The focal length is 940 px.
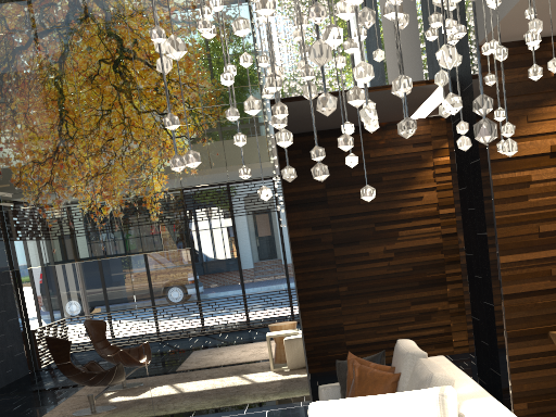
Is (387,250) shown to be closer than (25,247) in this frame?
No

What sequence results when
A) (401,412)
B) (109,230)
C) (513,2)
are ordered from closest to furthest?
(401,412)
(513,2)
(109,230)

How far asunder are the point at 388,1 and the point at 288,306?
630 centimetres

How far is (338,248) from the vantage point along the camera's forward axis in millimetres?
11240

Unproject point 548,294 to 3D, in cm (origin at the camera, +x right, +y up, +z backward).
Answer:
(202, -63, -690)

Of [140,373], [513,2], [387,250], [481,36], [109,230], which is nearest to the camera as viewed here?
[513,2]

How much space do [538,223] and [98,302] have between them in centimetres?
384

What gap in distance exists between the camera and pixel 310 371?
36.8 ft

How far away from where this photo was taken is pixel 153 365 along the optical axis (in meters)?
8.32

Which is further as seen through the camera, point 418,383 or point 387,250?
point 387,250

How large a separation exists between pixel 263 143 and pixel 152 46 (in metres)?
1.07

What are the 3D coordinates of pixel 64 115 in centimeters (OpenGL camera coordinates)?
(-158, 65, -747)

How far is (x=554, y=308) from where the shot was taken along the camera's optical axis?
689 centimetres

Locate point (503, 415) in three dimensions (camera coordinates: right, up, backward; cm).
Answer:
(106, -96, -429)

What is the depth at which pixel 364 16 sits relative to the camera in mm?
1816

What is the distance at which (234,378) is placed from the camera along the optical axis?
27.2ft

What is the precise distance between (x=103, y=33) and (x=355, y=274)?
4.77m

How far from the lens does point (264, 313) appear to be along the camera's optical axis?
8.32 metres

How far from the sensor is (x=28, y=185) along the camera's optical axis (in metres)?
7.46

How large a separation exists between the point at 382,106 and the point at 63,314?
380 centimetres

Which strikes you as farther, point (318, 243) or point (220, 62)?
point (318, 243)

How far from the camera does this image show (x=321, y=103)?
1.86 meters

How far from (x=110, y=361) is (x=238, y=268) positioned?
140 centimetres
